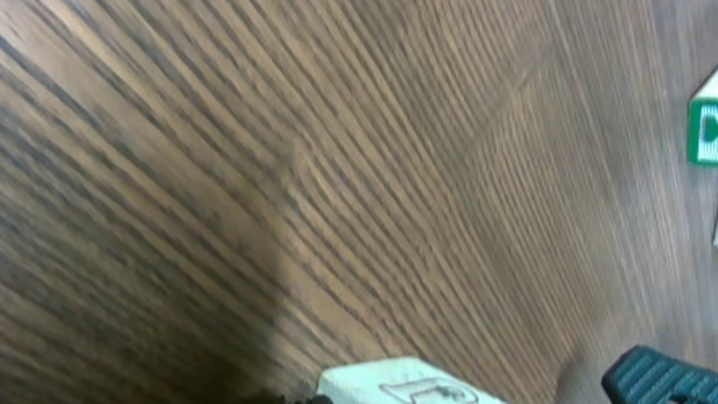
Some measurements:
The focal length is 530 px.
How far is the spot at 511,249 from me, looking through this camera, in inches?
The depth of the spot at 511,249 is 5.7in.
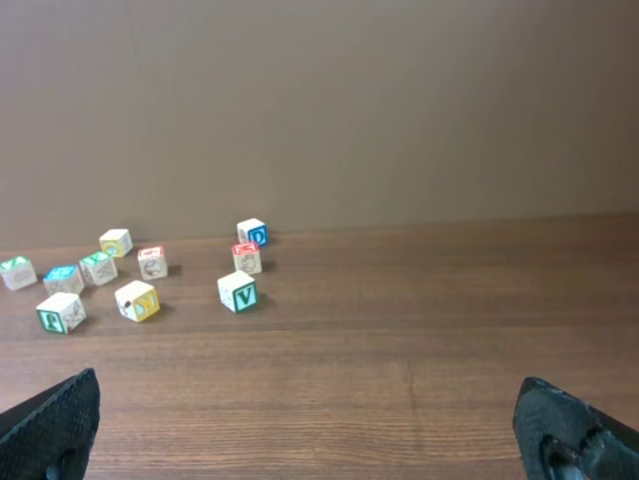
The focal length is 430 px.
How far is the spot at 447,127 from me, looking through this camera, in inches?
The depth of the spot at 447,127 is 22.1in.
